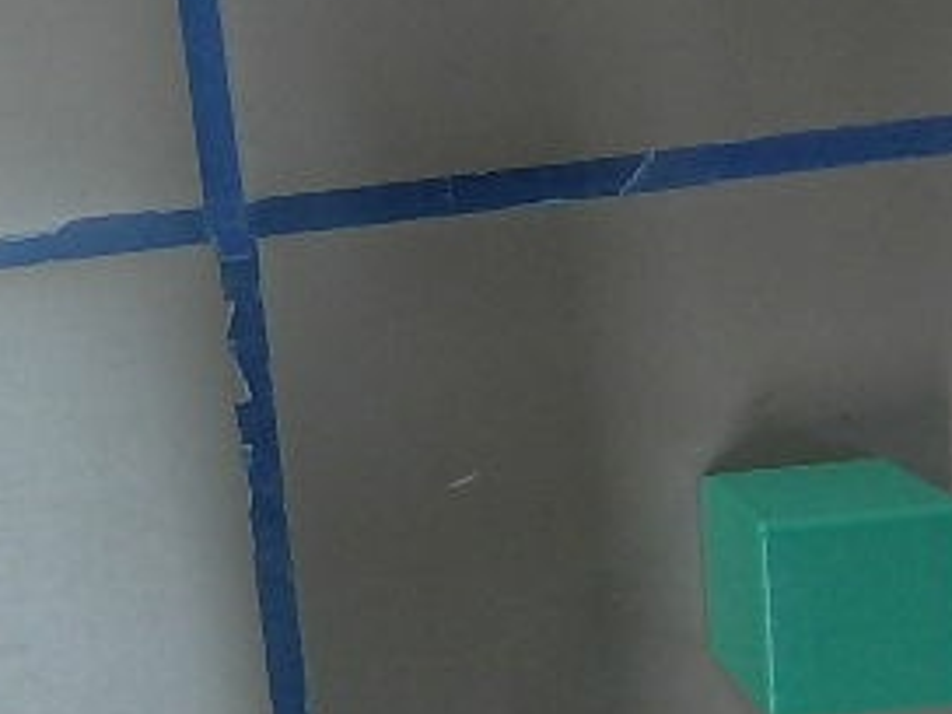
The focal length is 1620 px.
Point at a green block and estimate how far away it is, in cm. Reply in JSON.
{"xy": [834, 558], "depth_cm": 37.6}
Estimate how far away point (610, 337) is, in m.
0.417
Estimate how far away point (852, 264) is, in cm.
41.5
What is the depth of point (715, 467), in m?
0.424
